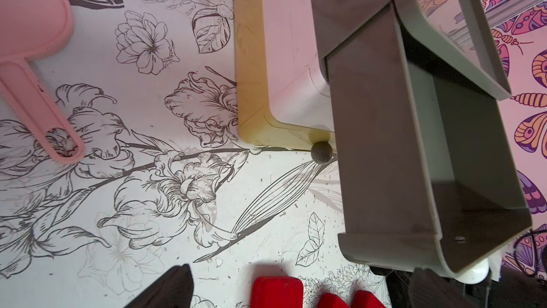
**Question:** After a 7 cm push forward along its pointing axis, is the end effector still shy of the pink brush? (yes/no)
**Answer:** yes

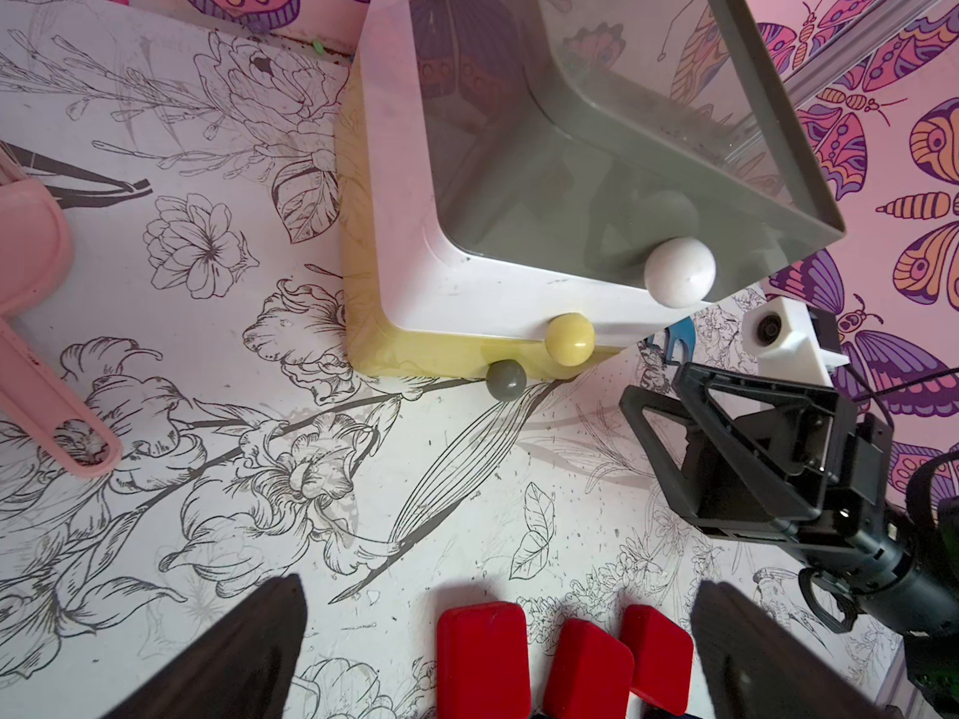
**Question:** After a 7 cm push forward along its pointing axis, is the end effector still shy of the white knob? (yes/no)
**Answer:** yes

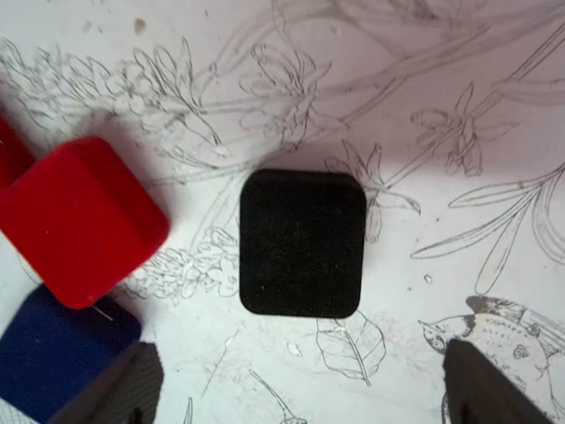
**Question:** After a 20 cm push forward along its pointing axis, is the end effector still shy of the inner black box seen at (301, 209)? (yes/no)
**Answer:** no

